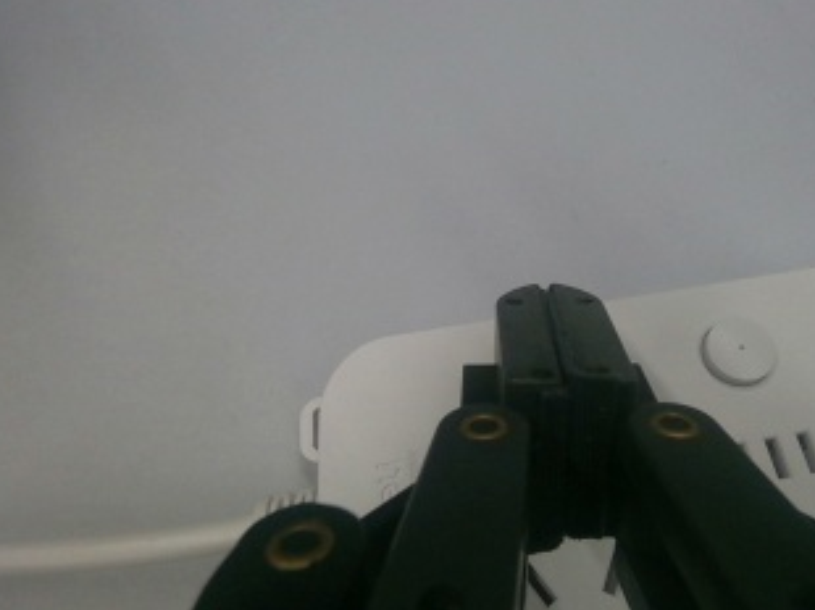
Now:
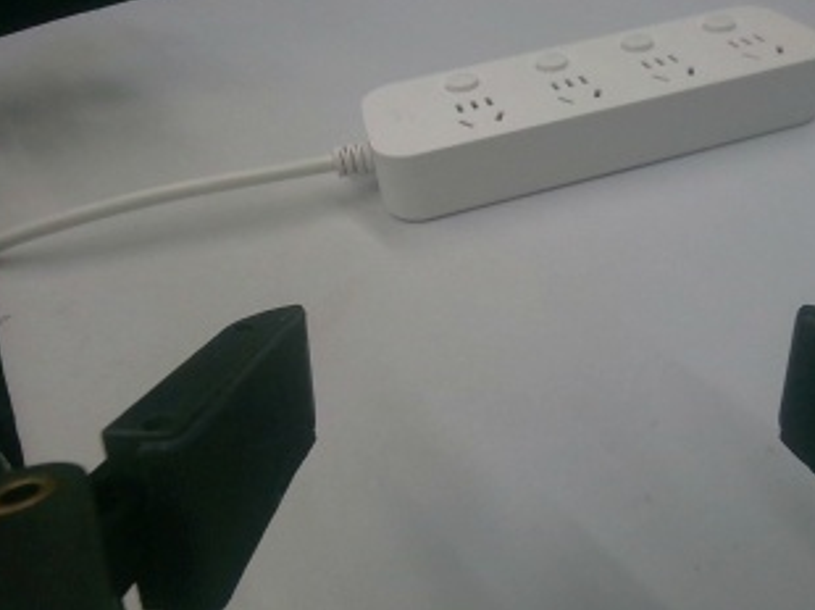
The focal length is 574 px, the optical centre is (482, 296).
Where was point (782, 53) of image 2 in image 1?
out of view
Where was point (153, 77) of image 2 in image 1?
[23, 51]
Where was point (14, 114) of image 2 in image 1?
out of view
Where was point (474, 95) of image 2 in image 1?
hidden
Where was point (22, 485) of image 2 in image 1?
on the gripper
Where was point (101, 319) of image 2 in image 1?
out of view
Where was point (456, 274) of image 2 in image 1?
out of view
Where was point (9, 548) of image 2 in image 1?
on the gripper
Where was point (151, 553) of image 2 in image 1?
on the gripper
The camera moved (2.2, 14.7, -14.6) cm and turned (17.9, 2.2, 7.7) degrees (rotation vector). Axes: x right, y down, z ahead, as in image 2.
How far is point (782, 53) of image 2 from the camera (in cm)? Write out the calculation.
Match in image 1: out of view, so can't triangulate
Depth ~ 24.1 cm
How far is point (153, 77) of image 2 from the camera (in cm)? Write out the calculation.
Match in image 1: (23, 51)
Lens distortion: small
With the camera's turn undone = (23, 51) rotated by (-17.9, -2.2, -7.7) degrees = (0, 300)
Shift in y = 300 - 77 = 223 px
Pixels from centre = 300 - 296 = 4 px
Depth = (focal length * move down - pixels from centre * move ahead) / shift = (574 * 14.7 - 4 * (-14.6)) / 223 = (8437.8 - (-58.4)) / 223 = 8496.2 / 223 = 38.1 cm
